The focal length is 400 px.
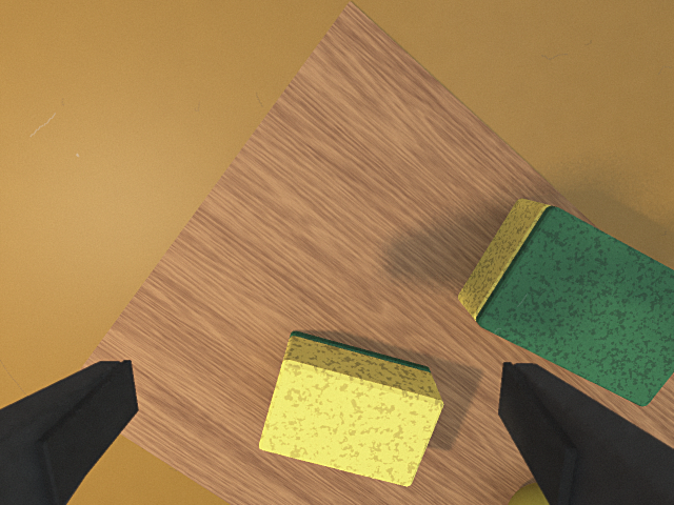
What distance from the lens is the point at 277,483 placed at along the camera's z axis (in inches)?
10.55

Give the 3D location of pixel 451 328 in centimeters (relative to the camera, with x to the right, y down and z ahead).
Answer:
(6.8, 4.6, 24.0)

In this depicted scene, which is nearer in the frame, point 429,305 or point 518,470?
point 429,305

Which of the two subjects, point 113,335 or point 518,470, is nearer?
point 113,335

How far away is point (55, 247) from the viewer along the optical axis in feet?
0.759

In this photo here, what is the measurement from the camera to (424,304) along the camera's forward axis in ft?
0.776

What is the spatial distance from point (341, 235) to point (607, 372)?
15.3cm

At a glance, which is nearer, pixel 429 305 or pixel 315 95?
pixel 315 95

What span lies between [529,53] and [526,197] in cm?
7.3

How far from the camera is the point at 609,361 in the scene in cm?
20.2

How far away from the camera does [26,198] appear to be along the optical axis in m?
0.225

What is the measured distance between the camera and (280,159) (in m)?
0.217

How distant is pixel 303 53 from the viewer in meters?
0.205

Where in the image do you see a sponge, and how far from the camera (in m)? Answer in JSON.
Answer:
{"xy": [352, 409], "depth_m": 0.211}

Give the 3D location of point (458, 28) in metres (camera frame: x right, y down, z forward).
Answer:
(0.061, -0.112, 0.202)

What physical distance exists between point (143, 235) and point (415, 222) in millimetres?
154

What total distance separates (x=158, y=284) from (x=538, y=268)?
205 mm

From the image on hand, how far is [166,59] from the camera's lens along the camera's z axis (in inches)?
8.14
